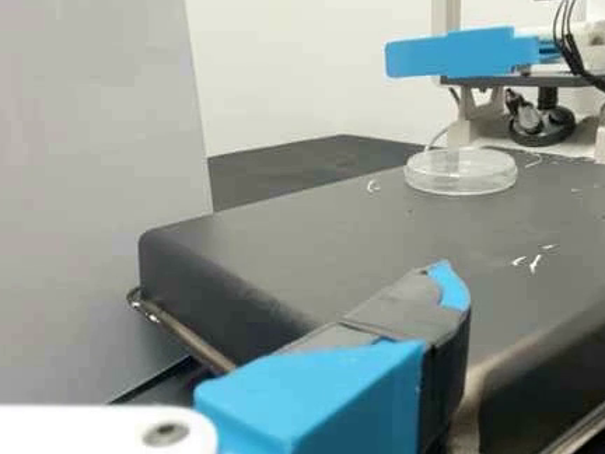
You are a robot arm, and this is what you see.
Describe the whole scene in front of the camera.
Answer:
A black and blue gripper reaches in from the bottom of the view over a dark, rounded-edge surface. A clear round dish sits toward the back with small white scraps scattered around, and another blue-tipped device with dark cables is at the upper right. A grey panel stands on the left, with a pale wall behind.
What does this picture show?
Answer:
It shows a robot gripper by a dark work surface holding a clear round dish, with another blue-tipped device in the background.
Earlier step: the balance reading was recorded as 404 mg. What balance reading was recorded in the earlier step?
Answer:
404 mg
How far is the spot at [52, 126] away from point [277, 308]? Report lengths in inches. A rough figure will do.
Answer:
approx. 7 in
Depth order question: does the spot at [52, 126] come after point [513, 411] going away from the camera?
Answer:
yes
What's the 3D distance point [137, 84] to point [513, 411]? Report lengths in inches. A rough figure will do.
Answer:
approx. 11 in
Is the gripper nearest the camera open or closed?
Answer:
The gripper looks closed, with no clear gap visible between its fingers.
